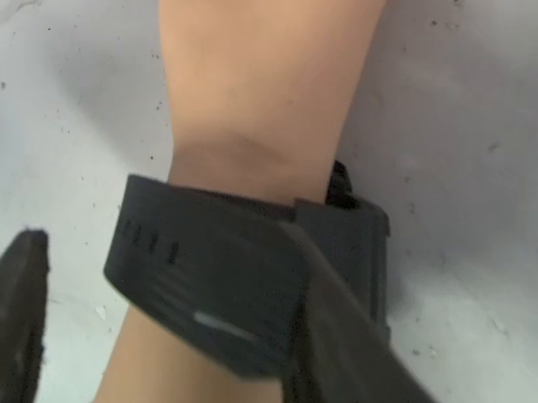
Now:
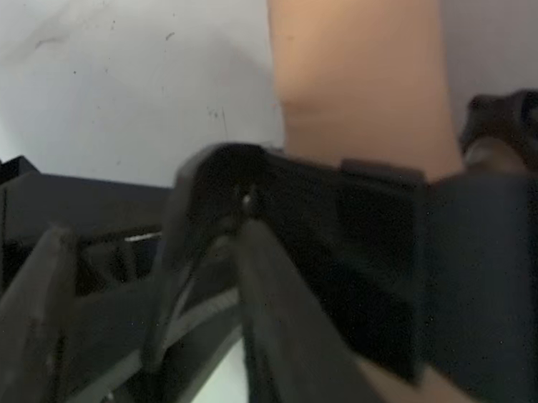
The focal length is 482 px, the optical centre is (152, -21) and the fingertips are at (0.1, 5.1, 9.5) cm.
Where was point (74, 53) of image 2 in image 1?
[50, 12]
